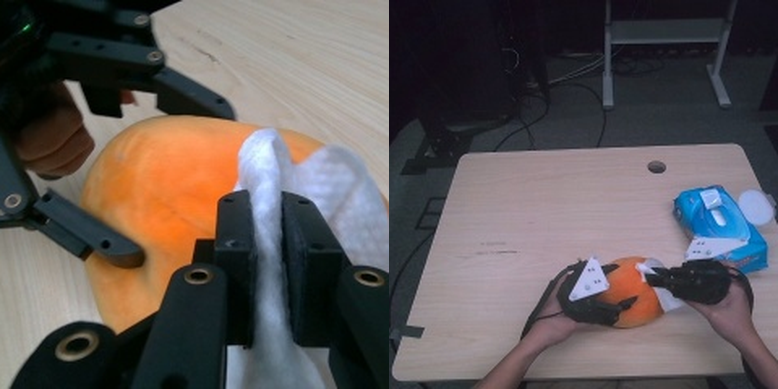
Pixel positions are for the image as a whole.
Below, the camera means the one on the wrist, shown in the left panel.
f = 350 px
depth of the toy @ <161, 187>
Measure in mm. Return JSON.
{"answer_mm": 125}
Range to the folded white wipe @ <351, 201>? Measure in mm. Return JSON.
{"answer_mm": 112}
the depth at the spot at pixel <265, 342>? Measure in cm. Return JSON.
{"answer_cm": 7.7}
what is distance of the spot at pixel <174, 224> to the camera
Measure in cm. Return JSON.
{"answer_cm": 11.3}
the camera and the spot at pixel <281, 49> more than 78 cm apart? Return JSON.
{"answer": false}
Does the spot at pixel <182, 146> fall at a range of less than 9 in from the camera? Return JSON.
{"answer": true}
